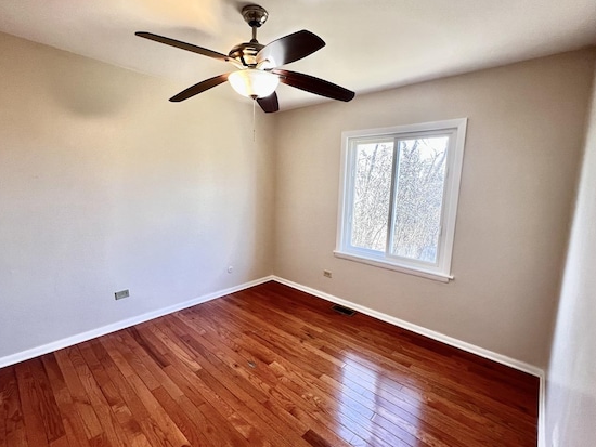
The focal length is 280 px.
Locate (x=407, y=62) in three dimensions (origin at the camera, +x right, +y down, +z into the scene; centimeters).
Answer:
(85, -126, 221)

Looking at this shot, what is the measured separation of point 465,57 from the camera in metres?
2.10

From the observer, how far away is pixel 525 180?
2.17 meters

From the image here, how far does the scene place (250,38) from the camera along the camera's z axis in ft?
6.30

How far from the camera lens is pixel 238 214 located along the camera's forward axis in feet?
11.9

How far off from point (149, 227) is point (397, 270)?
257 centimetres

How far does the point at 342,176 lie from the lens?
3287 millimetres

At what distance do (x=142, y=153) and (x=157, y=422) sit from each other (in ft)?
7.31

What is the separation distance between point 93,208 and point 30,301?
0.86 metres

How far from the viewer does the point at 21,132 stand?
2.03 metres

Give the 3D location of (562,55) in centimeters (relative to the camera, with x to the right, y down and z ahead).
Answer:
(182, -116, 198)

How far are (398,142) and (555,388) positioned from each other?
2.19 meters

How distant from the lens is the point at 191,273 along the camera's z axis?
321 centimetres

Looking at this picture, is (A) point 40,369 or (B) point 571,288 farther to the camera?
(A) point 40,369

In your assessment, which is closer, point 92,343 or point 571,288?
point 571,288

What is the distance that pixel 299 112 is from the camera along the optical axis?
11.8ft

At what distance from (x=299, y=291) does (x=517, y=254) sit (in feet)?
7.86

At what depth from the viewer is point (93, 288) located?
8.19 feet

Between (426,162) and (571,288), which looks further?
(426,162)

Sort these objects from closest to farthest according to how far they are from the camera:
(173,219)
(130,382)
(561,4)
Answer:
(561,4) < (130,382) < (173,219)

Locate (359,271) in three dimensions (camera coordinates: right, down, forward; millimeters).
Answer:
(693, 545, 3215)

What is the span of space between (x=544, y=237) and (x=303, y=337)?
82.6 inches

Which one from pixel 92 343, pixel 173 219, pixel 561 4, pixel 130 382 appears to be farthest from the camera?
pixel 173 219
